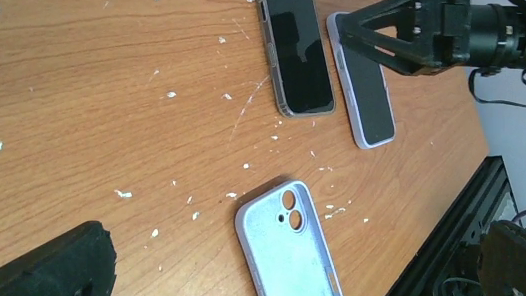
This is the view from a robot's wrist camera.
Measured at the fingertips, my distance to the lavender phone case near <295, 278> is 241 millimeters.
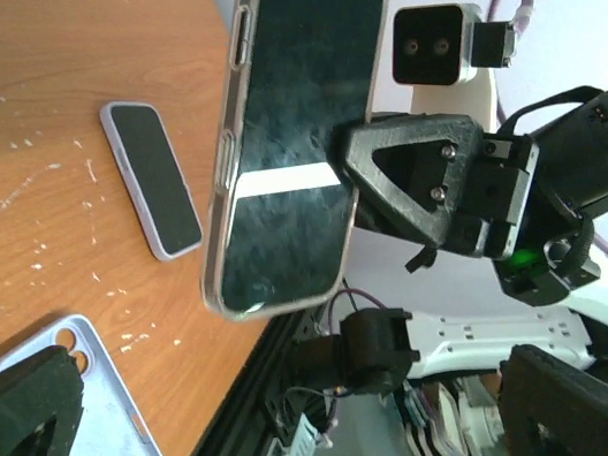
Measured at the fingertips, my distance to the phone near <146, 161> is 357 millimeters.
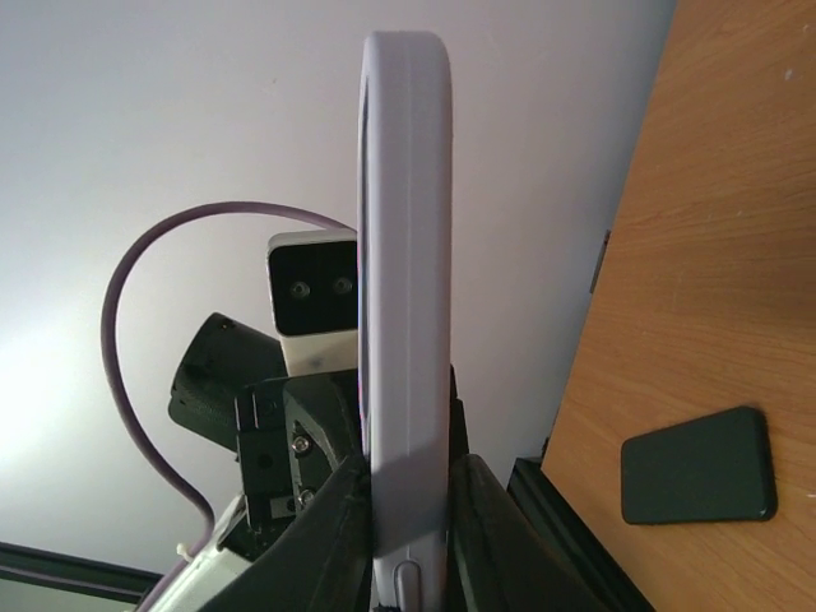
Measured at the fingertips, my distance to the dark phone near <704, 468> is 334 millimeters.
